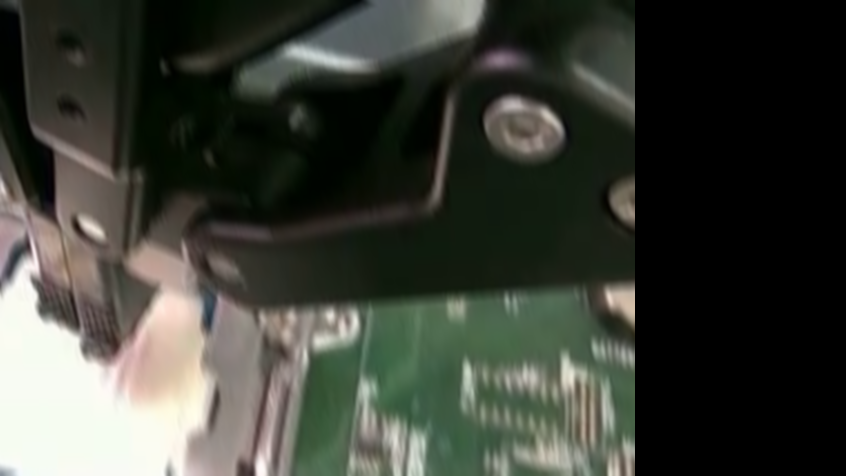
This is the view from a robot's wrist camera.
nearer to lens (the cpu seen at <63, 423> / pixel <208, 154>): Pixel <208, 154>
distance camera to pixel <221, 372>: 170 mm
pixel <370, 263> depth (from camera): 100 mm
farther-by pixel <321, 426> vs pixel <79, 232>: 60 mm
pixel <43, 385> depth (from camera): 159 mm
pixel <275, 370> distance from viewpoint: 175 mm
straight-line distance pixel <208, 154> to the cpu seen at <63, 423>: 72 mm
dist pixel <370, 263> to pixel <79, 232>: 43 mm
